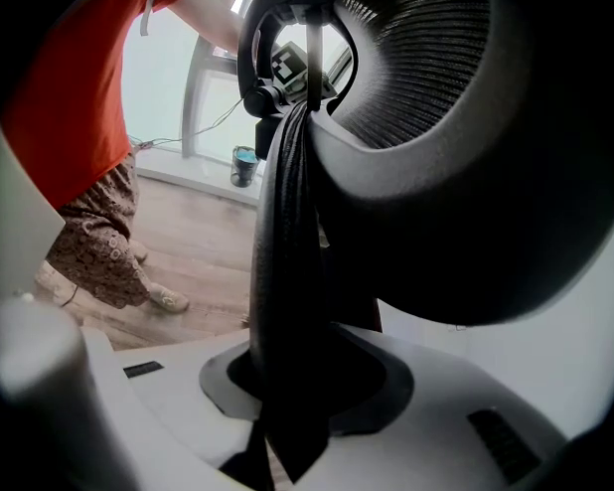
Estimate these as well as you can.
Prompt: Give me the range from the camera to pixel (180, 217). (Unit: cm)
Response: 89.4 centimetres.

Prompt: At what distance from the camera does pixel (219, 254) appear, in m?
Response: 0.927 metres.

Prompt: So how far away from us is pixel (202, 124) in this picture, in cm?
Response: It's 88.7 centimetres away.

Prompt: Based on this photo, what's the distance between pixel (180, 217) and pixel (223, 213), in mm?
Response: They're about 324 millimetres apart.

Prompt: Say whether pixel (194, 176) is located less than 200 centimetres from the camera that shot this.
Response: yep

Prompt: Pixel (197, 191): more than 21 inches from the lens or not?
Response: yep

